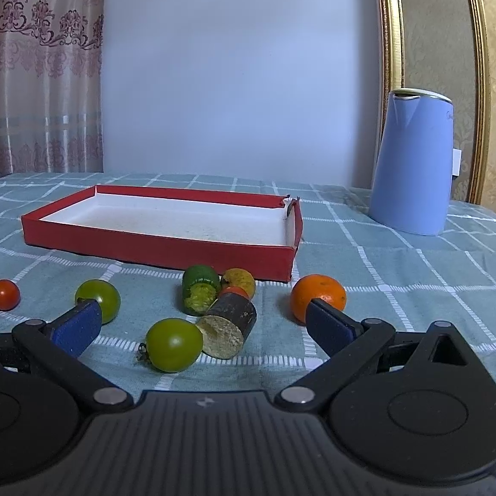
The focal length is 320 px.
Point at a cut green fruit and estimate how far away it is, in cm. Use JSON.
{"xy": [199, 279], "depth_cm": 23.8}
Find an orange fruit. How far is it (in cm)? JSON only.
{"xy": [313, 286], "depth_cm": 22.4}
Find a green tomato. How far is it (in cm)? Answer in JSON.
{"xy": [100, 290], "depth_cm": 21.6}
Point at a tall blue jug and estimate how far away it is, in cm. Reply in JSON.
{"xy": [413, 174], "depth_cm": 40.8}
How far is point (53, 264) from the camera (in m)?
0.304
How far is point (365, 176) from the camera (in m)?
1.027
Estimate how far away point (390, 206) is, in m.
0.445
